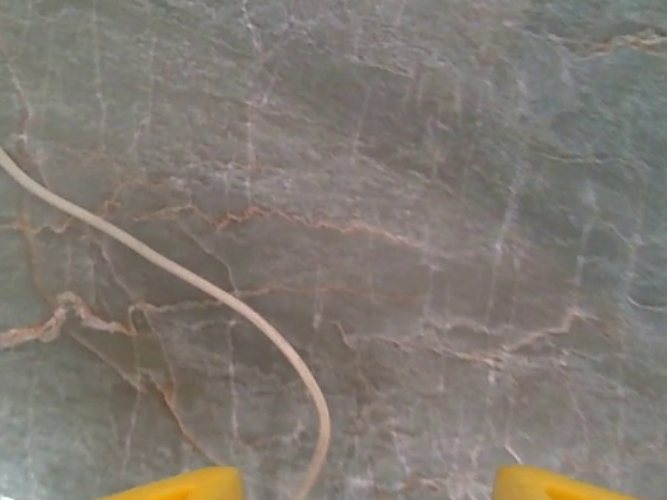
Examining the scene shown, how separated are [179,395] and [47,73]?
6.1cm

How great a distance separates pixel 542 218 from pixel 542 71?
3.2 cm

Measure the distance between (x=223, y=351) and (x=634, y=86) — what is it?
109 mm

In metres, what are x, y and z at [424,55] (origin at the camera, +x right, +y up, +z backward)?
(0.018, 0.039, -0.121)

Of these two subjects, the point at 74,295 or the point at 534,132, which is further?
the point at 534,132

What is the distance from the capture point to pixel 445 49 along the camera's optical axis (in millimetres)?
122

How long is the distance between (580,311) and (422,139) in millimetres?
55

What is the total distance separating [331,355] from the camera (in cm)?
11.9

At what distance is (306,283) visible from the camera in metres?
0.117

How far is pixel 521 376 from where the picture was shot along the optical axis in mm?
131

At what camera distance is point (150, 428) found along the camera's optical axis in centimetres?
11.1

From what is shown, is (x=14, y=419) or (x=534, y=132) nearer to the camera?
(x=14, y=419)

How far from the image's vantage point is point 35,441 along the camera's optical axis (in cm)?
10.6

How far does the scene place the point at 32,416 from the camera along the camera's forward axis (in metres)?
0.106

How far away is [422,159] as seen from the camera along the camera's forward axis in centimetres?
12.2

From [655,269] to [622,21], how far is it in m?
0.058

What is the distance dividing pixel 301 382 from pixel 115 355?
3.5cm

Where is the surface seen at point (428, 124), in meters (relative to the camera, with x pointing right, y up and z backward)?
(0.020, 0.026, -0.122)

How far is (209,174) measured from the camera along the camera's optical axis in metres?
0.111

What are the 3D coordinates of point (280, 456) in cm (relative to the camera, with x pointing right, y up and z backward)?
(-1.0, -4.1, -11.8)
